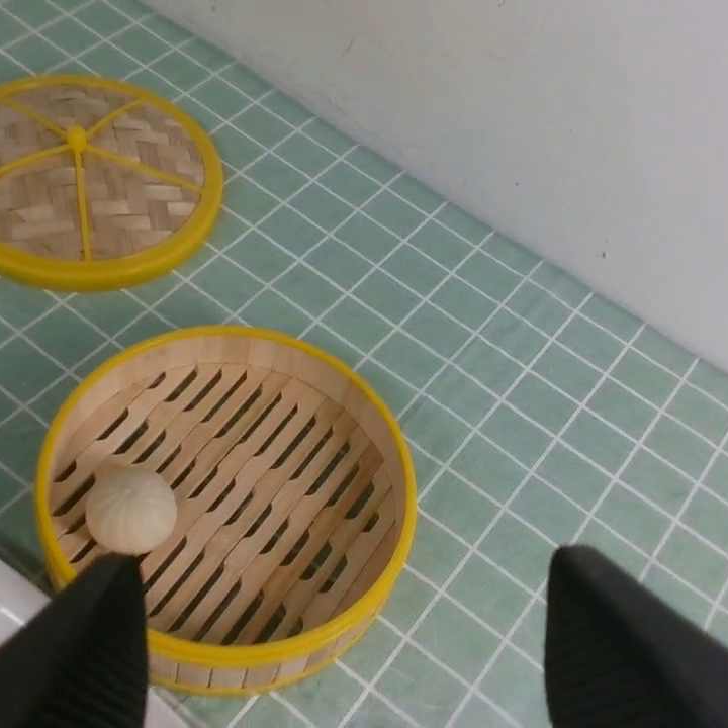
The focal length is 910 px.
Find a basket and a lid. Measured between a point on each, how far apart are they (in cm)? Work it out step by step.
Basket: pixel (221, 405), depth ~ 61.4 cm
Lid: pixel (73, 165), depth ~ 71.7 cm
Difference across the image ~ 22.3 cm
Depth difference = 71.7 - 61.4 = 10.3 cm
Total distance = sqrt(difference across the image**2 + depth difference**2) = sqrt(22.3**2 + 10.3**2) = 24.6 cm
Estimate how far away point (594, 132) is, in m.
0.658
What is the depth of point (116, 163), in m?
0.723
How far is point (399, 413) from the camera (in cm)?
65.7
